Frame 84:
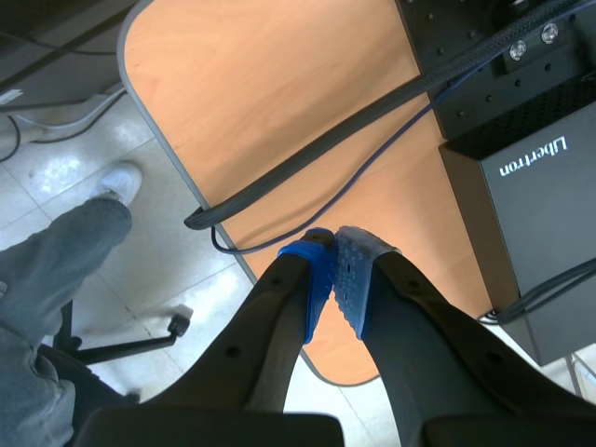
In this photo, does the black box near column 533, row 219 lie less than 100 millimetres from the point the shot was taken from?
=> No
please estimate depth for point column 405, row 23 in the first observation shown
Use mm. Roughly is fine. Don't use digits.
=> Three hundred sixteen millimetres
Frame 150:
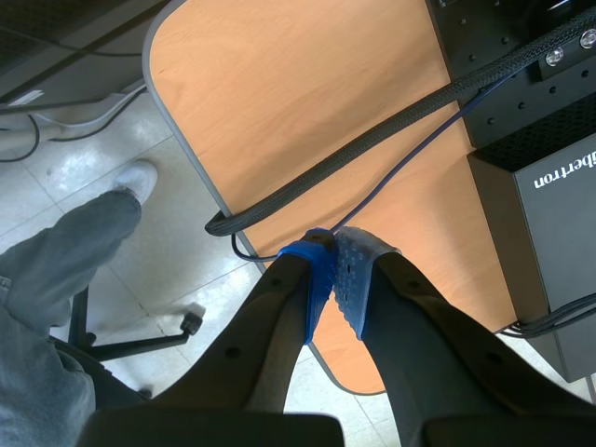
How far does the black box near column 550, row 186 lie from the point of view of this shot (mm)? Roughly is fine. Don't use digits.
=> Two hundred eighty-nine millimetres
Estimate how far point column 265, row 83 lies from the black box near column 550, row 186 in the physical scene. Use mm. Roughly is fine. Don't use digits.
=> Two hundred forty-eight millimetres
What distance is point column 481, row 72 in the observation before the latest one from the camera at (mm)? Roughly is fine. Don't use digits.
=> Three hundred thirty-four millimetres
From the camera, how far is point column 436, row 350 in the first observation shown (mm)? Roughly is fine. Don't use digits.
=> Seventy-four millimetres
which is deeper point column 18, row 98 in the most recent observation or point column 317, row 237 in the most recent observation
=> Point column 18, row 98 in the most recent observation
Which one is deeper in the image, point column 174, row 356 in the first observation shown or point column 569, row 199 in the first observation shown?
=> Point column 174, row 356 in the first observation shown
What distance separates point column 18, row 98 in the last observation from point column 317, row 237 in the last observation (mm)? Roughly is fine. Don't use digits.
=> Six hundred fifty-nine millimetres
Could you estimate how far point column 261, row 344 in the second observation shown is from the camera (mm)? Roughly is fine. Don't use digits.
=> Seventy-two millimetres
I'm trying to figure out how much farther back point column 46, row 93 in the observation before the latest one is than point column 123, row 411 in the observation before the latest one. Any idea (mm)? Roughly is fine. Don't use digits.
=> Six hundred thirty millimetres
